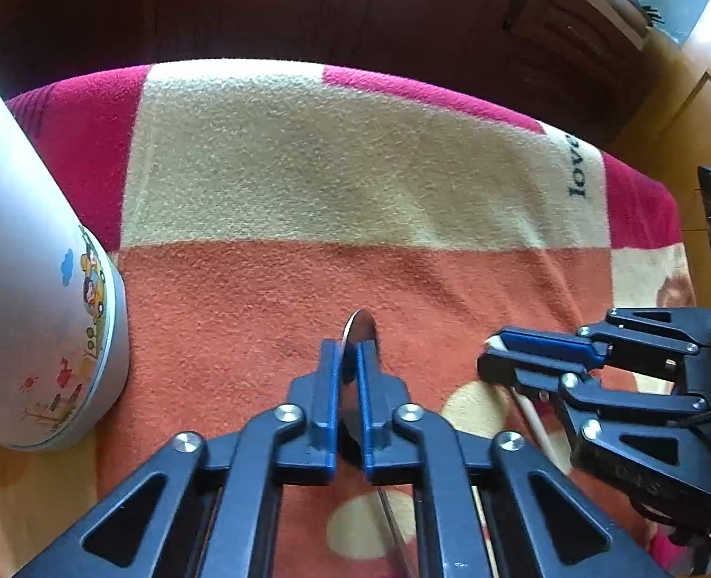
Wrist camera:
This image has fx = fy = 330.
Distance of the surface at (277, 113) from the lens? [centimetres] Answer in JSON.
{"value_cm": 13.8}

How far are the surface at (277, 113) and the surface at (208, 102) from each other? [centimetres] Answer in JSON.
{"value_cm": 3.5}

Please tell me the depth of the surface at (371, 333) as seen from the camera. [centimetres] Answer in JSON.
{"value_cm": 13.7}

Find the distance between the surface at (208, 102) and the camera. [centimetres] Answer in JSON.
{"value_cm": 12.7}

